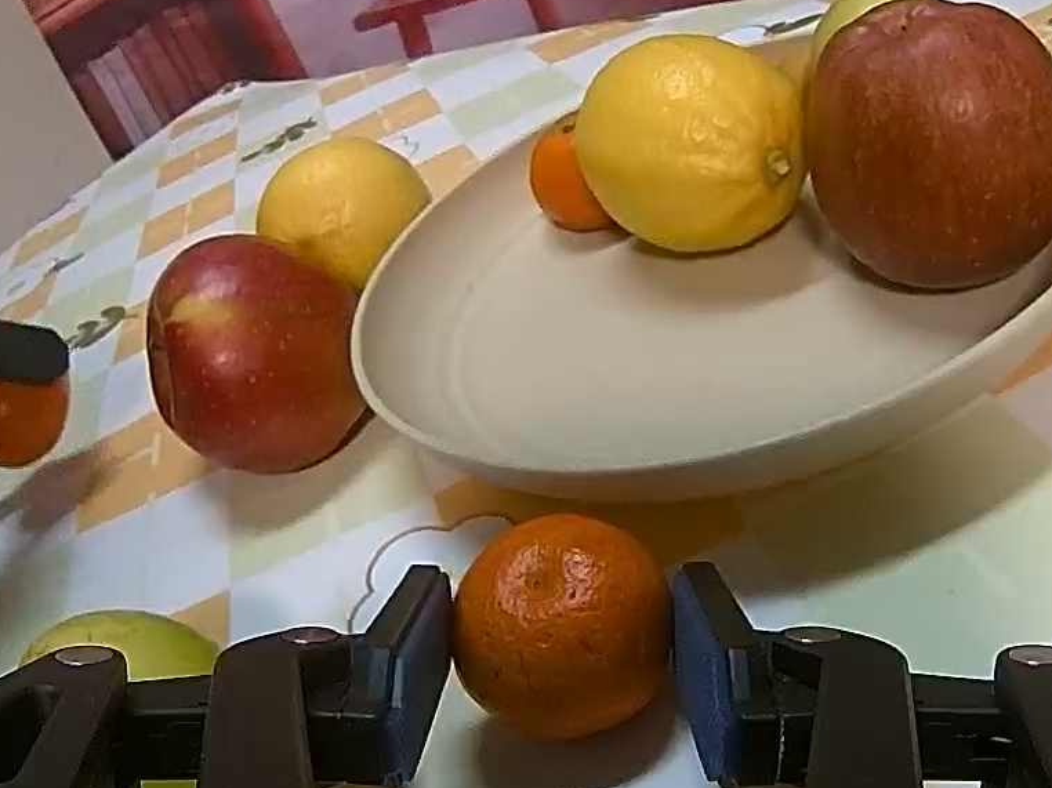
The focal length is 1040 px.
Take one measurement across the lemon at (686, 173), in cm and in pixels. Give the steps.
True size ~ 5.5 cm
Edges: (686, 35), (686, 255)
Apparent size = 255 - 35 = 220 px
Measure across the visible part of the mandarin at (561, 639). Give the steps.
True size ~ 3.2 cm
Edges: (561, 514), (561, 743)
Apparent size = 743 - 514 = 229 px
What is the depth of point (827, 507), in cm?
18.7
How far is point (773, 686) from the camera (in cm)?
9.9
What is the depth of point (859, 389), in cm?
20.5
